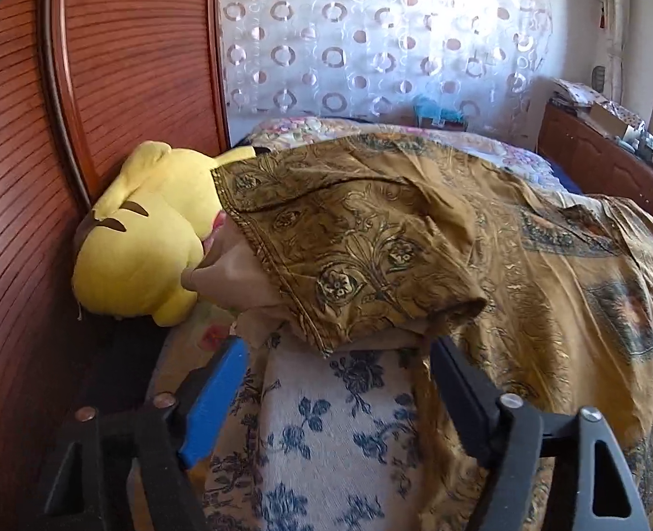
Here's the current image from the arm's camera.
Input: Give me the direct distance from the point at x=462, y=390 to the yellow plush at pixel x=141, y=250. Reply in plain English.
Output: From the point at x=462, y=390 to the yellow plush at pixel x=141, y=250 it is 0.456 metres.
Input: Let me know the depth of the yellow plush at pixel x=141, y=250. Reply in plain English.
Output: The yellow plush at pixel x=141, y=250 has a depth from the camera of 0.394 metres.
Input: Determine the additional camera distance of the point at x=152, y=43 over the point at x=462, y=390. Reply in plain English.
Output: The front-to-back separation from the point at x=462, y=390 back to the point at x=152, y=43 is 0.426 metres.
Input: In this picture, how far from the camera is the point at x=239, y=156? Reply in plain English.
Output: The point at x=239, y=156 is at a depth of 0.618 metres.
